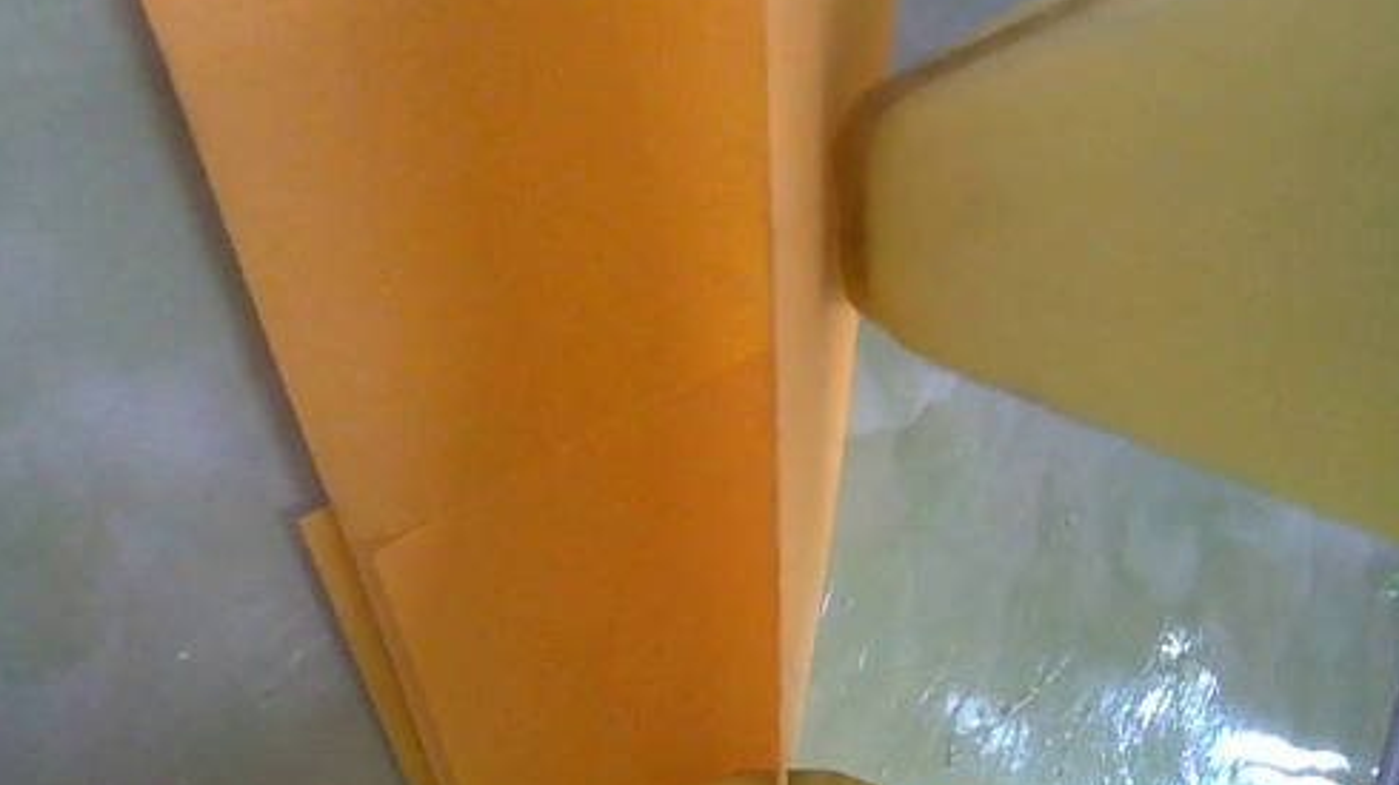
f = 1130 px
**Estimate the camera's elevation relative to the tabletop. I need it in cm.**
roughly 7.3cm

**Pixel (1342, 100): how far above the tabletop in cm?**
roughly 5.9cm

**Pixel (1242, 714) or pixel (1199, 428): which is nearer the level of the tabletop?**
pixel (1242, 714)

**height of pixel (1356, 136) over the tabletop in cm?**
roughly 5.9cm

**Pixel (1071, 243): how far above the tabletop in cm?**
roughly 4.5cm

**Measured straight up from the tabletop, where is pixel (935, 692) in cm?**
roughly 0.0cm

